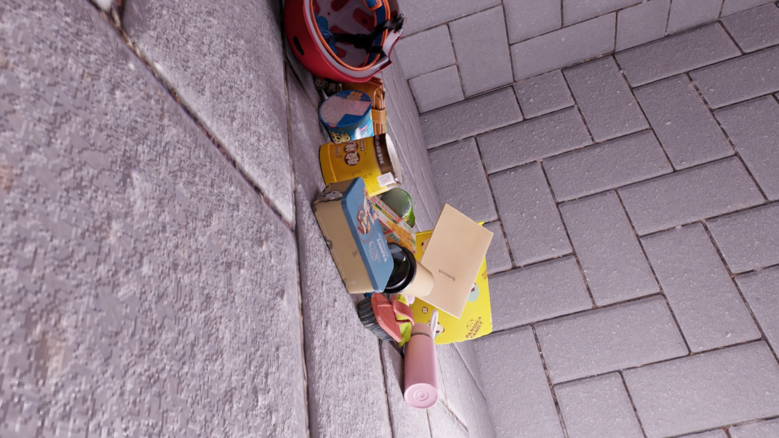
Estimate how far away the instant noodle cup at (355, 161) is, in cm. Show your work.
Edges: (320, 164), (400, 164)
Physical size across the line of sight ≈ 13.7 cm
Size in pixels = 400 − 320 = 80 px
Focal length ≈ 560 px
Distance = focal length × physical size / size in pixels = 560 × 13.7 / 80 = 95.9 cm
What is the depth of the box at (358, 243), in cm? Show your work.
Edges: (334, 182), (381, 292)
Physical size across the line of sight ≈ 18.1 cm
Size in pixels = √((381 − 334)² + (292 − 182)²) = 120 px
Distance = focal length × physical size / size in pixels = 560 × 18.1 / 120 = 84.5 cm
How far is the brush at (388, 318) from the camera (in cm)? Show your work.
Edges: (358, 316), (413, 316)
Physical size across the line of sight ≈ 9.1 cm
Size in pixels = 413 − 358 = 55 px
Distance = focal length × physical size / size in pixels = 560 × 9.1 / 55 = 92.7 cm
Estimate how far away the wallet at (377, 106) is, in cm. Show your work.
Edges: (374, 77), (375, 134)
Physical size across the line of sight ≈ 11.0 cm
Size in pixels = √((375 − 374)² + (134 − 77)²) = 57 px
Distance = focal length × physical size / size in pixels = 560 × 11.0 / 57 = 108.1 cm
